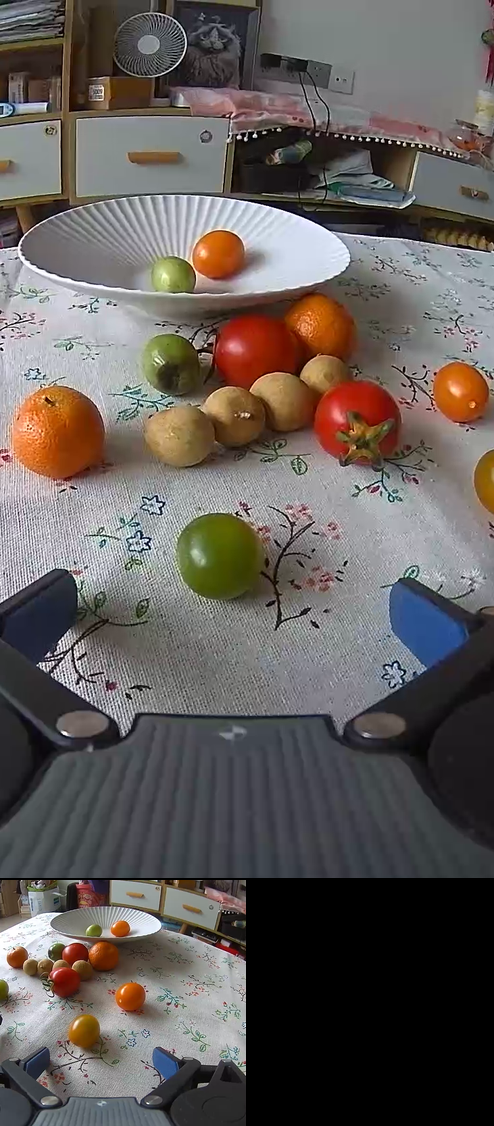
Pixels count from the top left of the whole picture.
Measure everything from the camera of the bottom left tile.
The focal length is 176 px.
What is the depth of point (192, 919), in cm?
89.8
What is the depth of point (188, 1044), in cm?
15.6
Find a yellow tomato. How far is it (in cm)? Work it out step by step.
Position in the image: (84, 1030)
Edges: (82, 1048), (86, 1014)
Span in pixels = √((86 − 82)² + (1048 − 1014)²) = 34 px
Physical span ≈ 3.0 cm
Depth = focal length × physical span ÷ span in pixels = 176 × 3.0 ÷ 34 = 15.5 cm
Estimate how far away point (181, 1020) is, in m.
0.180
